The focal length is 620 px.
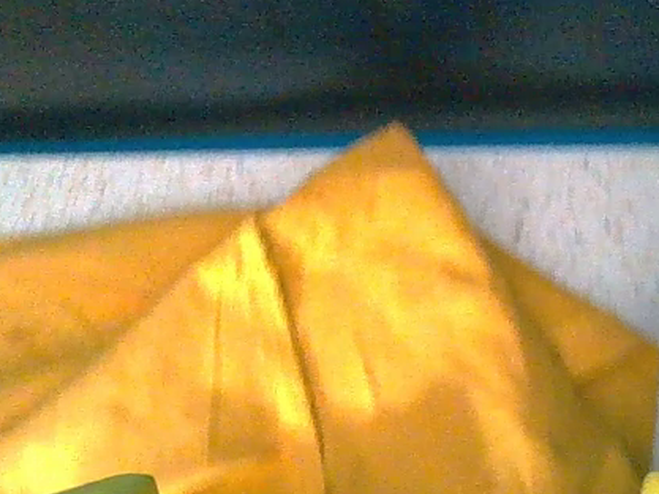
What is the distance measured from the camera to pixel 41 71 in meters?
0.279

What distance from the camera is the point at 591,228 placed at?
241 millimetres

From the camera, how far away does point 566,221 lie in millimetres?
244

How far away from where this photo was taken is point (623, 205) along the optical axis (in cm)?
24.1

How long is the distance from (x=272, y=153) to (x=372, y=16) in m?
0.087

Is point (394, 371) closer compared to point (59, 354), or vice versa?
point (394, 371)

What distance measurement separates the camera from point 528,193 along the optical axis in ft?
0.827

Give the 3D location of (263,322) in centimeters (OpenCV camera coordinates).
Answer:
(-2.4, 2.8, 22.9)

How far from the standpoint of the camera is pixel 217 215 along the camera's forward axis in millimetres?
276

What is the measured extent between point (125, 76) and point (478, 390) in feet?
0.643

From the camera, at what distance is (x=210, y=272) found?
231 millimetres

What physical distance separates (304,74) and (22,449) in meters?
0.179

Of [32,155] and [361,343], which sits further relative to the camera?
[32,155]

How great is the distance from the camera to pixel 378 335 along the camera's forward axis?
0.219m

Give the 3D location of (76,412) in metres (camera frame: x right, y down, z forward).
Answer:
(-0.093, 0.062, 0.235)

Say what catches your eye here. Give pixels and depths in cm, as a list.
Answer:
- creased sleeve (402, 412): 21.2 cm
- pale wall (593, 213): 24.3 cm

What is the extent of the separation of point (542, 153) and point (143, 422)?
0.628ft

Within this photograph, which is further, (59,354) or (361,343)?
(59,354)
